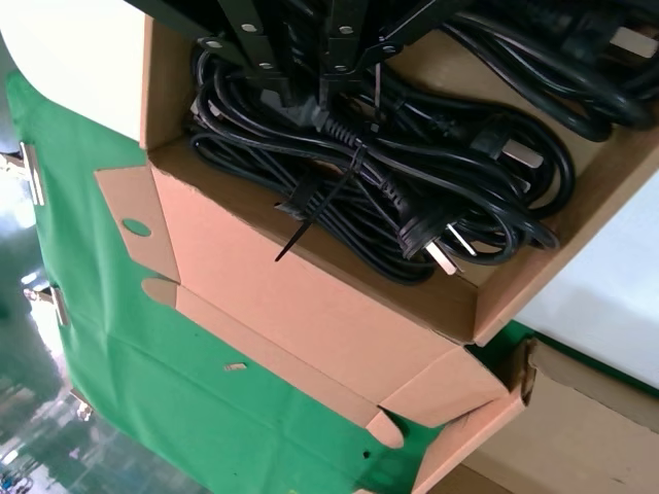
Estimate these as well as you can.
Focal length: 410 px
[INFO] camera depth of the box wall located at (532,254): 21.8 cm
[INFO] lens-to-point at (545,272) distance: 19.9 cm
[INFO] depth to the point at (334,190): 23.3 cm
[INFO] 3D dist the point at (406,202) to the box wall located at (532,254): 7.9 cm
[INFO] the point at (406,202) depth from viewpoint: 20.0 cm
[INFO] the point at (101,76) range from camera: 31.7 cm
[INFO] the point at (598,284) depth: 23.8 cm
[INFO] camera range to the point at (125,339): 53.6 cm
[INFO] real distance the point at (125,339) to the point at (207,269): 27.3 cm
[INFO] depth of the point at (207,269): 34.7 cm
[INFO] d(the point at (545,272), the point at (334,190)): 11.8 cm
